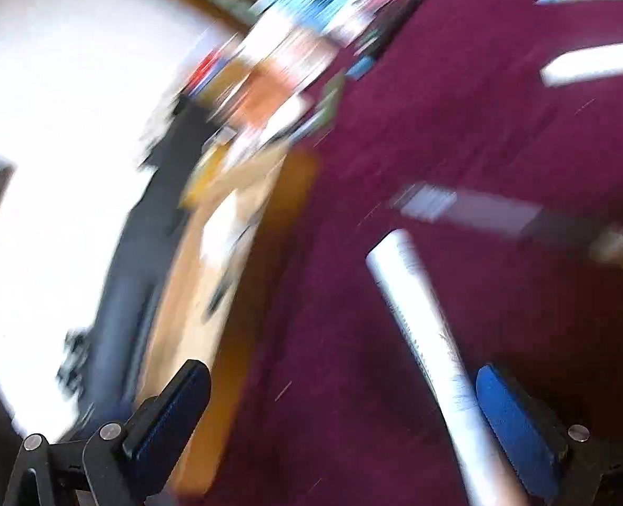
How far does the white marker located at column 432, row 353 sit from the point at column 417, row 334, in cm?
1.3 cm
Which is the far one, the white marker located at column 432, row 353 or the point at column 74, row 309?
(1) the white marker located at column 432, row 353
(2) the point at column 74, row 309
2
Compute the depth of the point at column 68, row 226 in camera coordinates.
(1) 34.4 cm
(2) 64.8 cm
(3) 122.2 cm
3
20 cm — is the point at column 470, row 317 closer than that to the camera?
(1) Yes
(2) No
1
